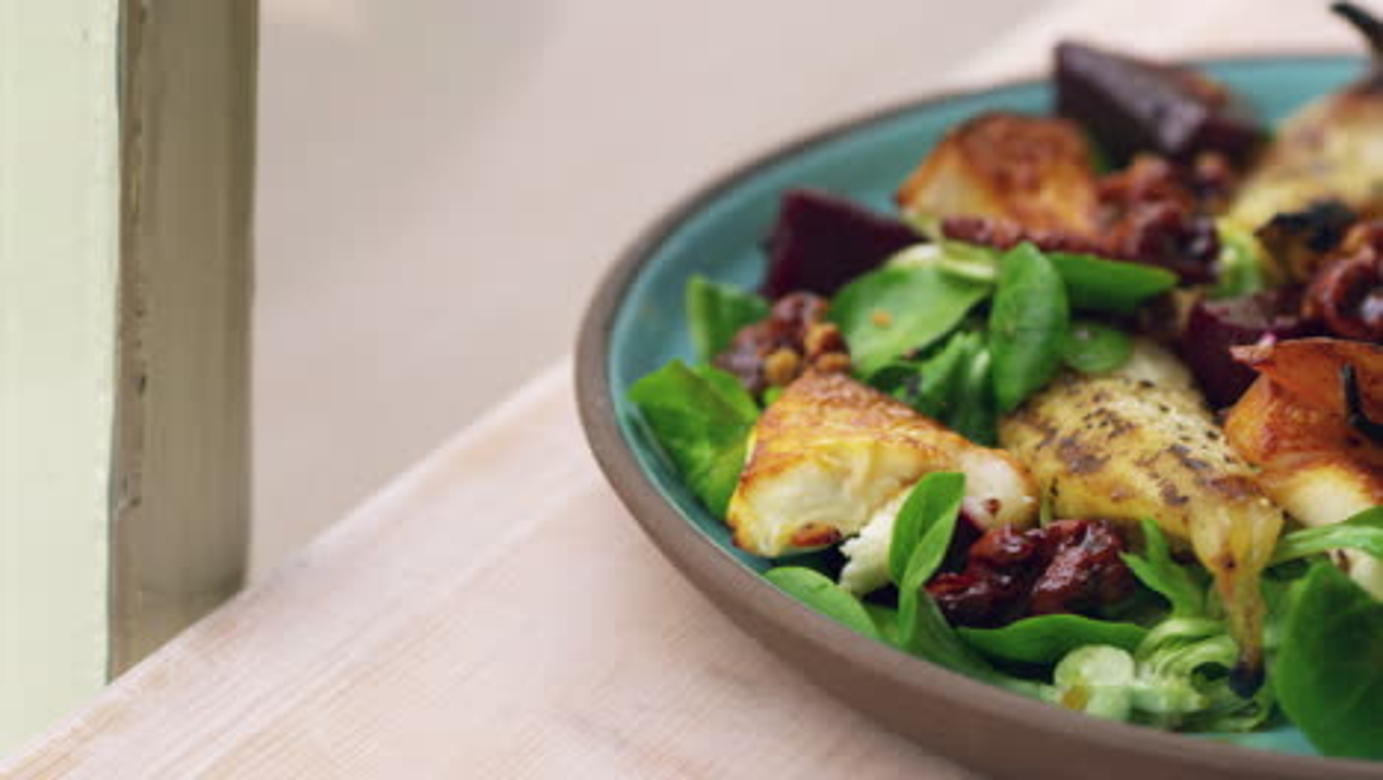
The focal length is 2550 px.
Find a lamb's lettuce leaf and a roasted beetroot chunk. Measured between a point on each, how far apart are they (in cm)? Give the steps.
Lamb's lettuce leaf: pixel (698, 426), depth ~ 40.9 cm
Roasted beetroot chunk: pixel (1151, 107), depth ~ 49.2 cm
Offset in the image plane ~ 10.6 cm
Depth offset = 49.2 - 40.9 = 8.3 cm
Total distance = sqrt(offset in the image plane**2 + depth offset**2) = sqrt(10.6**2 + 8.3**2) = 13.5 cm
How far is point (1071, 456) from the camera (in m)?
0.384
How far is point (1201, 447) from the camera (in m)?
0.374
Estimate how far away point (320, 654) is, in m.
0.395
